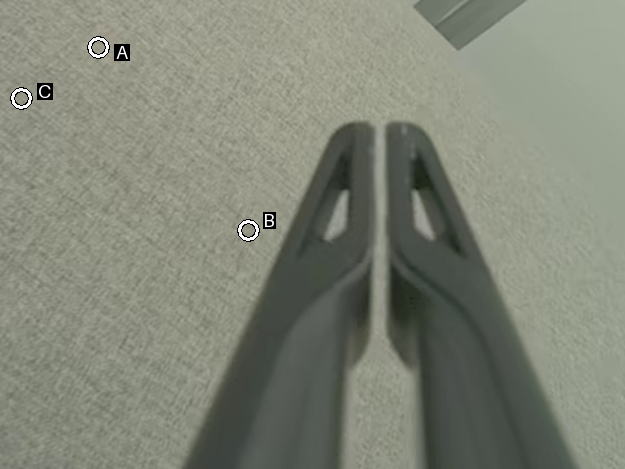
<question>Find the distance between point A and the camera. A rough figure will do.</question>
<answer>Maybe 24 cm.</answer>
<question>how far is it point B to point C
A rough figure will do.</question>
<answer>Roughly 8 cm.</answer>
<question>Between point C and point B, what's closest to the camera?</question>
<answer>Point C is the nearer one.</answer>
